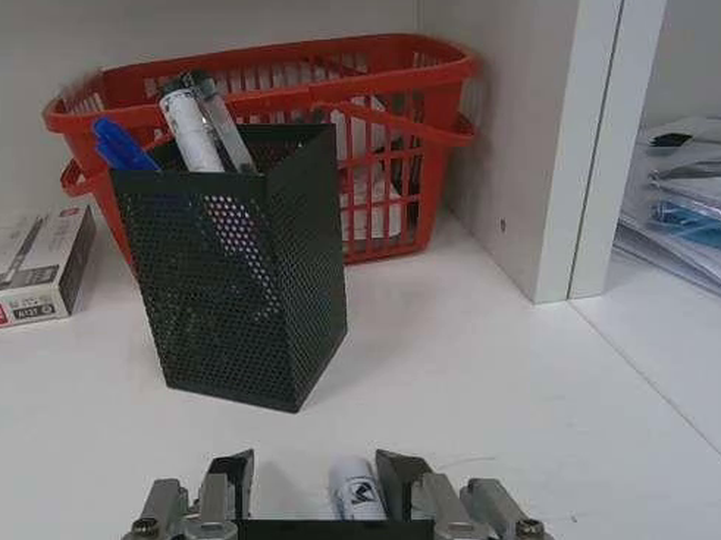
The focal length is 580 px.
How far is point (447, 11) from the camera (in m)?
0.379
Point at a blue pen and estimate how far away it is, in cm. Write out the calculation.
Pixel: (125, 143)
Edge pixels: (107, 163), (134, 138)
Size in pixels = √((134 − 107)² + (163 − 138)²) = 37 px
True size ≈ 1.4 cm
Distance = focal length × true size ÷ size in pixels = 580 × 1.4 ÷ 37 = 21.9 cm
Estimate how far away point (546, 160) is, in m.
0.278
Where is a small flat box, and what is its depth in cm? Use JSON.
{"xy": [31, 263], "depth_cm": 37.6}
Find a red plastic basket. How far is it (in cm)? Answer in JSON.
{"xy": [389, 122], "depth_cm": 30.2}
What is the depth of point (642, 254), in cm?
33.9
